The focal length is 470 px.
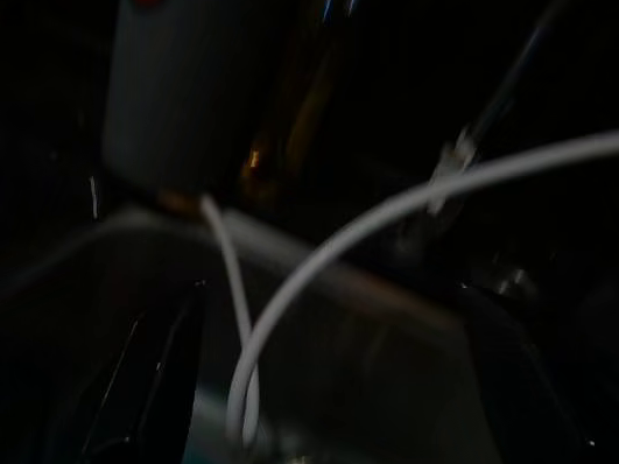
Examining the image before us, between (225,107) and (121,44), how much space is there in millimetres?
88

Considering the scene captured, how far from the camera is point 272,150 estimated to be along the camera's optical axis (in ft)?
1.394

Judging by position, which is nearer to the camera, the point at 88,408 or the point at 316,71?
the point at 88,408

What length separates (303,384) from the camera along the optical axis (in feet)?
1.457

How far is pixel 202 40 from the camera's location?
12.68 inches

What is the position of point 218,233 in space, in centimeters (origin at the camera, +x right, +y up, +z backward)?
(-8.0, -0.1, -41.3)

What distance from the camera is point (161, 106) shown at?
350 millimetres

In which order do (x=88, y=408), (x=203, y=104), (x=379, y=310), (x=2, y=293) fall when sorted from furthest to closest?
1. (x=379, y=310)
2. (x=203, y=104)
3. (x=2, y=293)
4. (x=88, y=408)

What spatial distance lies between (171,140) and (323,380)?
0.253 meters

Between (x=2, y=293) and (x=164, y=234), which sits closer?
(x=2, y=293)

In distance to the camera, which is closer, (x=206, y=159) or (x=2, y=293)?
(x=2, y=293)

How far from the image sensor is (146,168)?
37.9 cm

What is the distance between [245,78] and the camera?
359 mm

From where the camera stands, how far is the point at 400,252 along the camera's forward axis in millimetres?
460

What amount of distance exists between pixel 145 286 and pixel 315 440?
209mm

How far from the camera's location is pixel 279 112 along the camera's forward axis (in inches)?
15.90

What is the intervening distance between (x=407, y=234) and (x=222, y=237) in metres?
0.178

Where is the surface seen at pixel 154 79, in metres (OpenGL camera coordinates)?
(-0.114, 0.112, -0.339)

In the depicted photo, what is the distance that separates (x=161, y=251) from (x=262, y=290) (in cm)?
9.6

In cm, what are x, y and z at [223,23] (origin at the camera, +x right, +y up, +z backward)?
(-6.0, 14.3, -31.9)

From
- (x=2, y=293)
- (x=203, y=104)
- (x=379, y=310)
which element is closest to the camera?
(x=2, y=293)

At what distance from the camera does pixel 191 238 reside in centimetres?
41.9

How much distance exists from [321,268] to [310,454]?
0.682 feet
